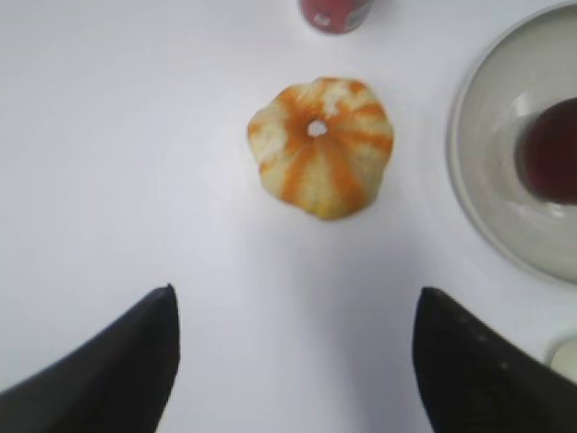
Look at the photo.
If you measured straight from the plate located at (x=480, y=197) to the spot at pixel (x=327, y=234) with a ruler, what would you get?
4.4 in
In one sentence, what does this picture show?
A blurry view of a white surface with a yellow and orange pumpkin-shaped object, a pale round dish holding something dark red, and part of a red object at the top edge.
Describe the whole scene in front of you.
I'm looking at a white surface, with two dark, blurry gripper fingers at the bottom of the view. A ridged yellow and orange object sits near the upper middle, and a red object is cut off by the top edge. On the right is a pale round dish with a dark red object in it, and a bit of something whitish shows below it at the edge.
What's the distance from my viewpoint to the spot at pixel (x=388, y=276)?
13.4 in
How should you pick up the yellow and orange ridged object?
Grip it gently from opposite sides.
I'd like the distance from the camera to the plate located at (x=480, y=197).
12.8 in
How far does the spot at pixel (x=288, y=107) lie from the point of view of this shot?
12.5 in
